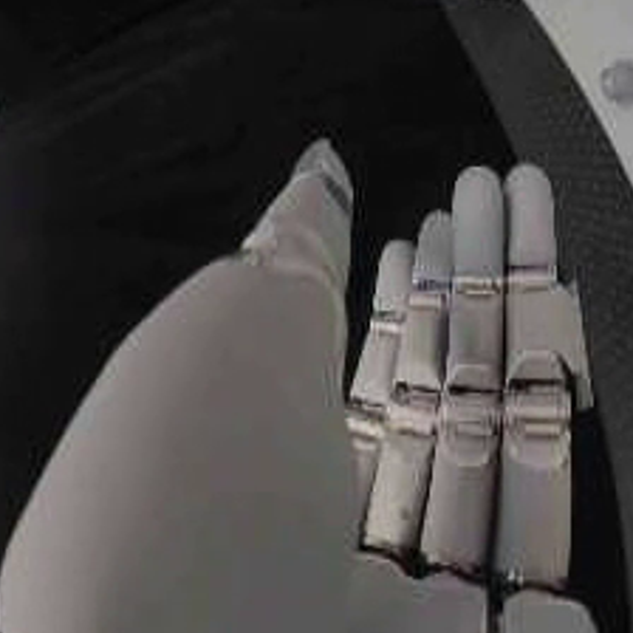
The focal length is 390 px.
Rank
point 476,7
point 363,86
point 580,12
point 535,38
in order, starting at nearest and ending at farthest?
point 580,12, point 535,38, point 476,7, point 363,86

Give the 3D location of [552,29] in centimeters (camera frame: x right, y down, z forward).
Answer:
(20.4, -19.5, 26.7)

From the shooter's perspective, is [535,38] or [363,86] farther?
[363,86]

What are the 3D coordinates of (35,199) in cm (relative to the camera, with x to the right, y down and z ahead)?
(-84.2, -29.1, 96.4)

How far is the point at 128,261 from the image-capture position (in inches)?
32.20

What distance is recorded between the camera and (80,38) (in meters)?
1.20

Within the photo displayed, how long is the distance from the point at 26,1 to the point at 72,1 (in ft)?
0.58

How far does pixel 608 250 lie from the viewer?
9.94 inches

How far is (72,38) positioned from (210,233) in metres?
1.09

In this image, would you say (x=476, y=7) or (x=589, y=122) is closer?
(x=589, y=122)

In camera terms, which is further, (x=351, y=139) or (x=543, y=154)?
(x=351, y=139)

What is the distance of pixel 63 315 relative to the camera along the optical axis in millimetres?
789

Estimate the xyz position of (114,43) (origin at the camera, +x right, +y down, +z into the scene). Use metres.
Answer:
(-0.764, -0.854, 1.239)

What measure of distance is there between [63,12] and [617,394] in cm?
174.2

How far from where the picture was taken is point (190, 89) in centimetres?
102.7

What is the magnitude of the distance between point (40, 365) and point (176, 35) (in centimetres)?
98.6

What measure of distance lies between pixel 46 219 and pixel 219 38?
2.294 ft

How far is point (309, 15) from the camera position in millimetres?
1089

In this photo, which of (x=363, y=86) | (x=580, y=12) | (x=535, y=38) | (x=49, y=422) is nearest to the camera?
(x=580, y=12)

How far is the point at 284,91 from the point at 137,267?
1.702ft

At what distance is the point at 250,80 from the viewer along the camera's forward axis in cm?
99.8

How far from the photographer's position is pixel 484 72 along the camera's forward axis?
44.1cm

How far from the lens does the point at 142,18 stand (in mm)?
1239
